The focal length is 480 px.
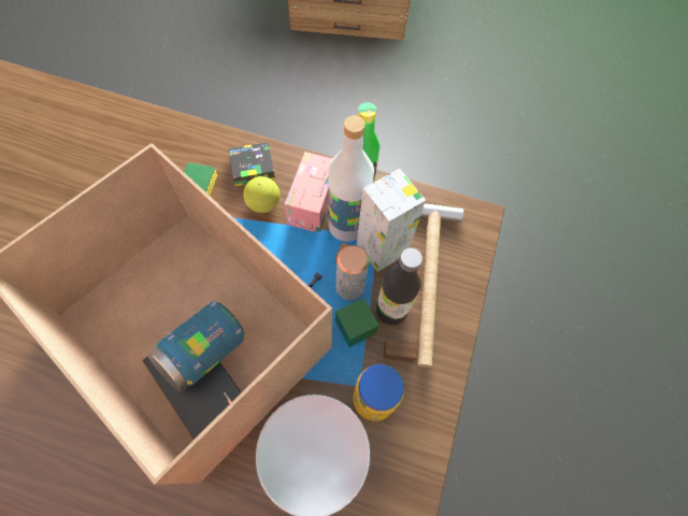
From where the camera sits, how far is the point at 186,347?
726mm

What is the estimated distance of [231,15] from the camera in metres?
2.51

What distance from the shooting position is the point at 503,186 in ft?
6.92

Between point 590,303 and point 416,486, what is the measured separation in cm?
142.9

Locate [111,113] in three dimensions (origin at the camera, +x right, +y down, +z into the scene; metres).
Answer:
(-0.519, -0.322, 1.060)

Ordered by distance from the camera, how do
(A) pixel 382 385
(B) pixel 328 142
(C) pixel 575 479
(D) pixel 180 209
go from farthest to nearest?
(B) pixel 328 142, (C) pixel 575 479, (D) pixel 180 209, (A) pixel 382 385

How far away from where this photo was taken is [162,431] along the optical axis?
0.78m

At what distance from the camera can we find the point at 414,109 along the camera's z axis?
2.28 metres

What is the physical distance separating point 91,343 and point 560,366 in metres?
1.59

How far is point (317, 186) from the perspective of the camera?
902mm

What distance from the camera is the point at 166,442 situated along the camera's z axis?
755 mm

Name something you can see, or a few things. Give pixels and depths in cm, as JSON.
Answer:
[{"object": "box", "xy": [251, 162], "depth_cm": 98.0}, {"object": "bottle", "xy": [400, 288], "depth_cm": 73.2}]

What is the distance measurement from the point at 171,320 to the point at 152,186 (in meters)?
0.24

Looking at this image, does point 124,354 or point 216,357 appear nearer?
point 216,357

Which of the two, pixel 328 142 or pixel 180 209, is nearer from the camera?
pixel 180 209

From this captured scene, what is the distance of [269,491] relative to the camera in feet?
2.33

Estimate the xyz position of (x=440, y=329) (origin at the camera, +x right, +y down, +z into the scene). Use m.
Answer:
(0.177, 0.131, 0.873)

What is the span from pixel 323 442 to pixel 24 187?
0.79 meters
